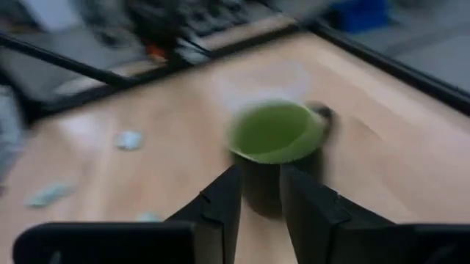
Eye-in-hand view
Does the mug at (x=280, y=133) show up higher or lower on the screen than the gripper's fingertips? higher
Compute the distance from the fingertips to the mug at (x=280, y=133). 143 millimetres
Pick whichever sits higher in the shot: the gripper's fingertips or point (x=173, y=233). the gripper's fingertips
